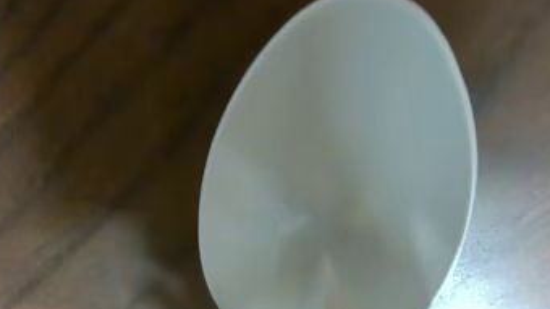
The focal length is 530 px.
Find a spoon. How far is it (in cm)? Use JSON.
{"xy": [338, 190], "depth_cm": 7.6}
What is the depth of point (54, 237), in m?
0.084
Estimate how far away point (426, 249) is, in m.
0.081
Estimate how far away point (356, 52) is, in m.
0.068
